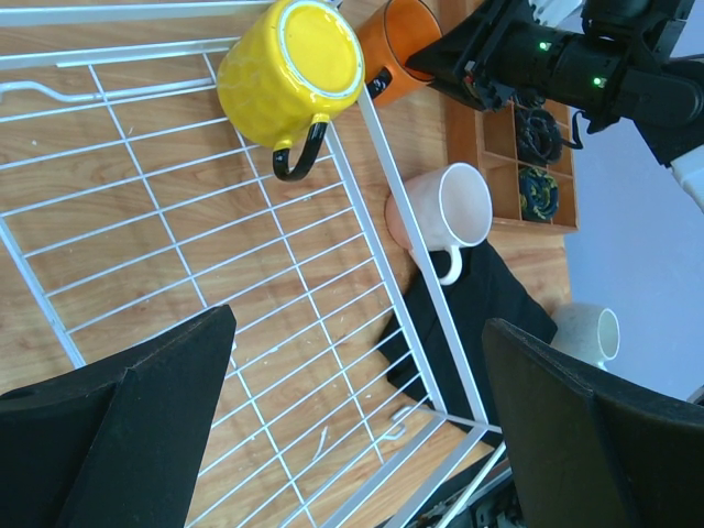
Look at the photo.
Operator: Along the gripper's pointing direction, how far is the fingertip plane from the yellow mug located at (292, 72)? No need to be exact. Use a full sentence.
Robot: The yellow mug located at (292, 72) lies ahead of the gripper tips, along the gripper axis, by 19 cm.
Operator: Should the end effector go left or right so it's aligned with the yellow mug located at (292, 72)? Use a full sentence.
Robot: Measured against the claw, the yellow mug located at (292, 72) lies left.
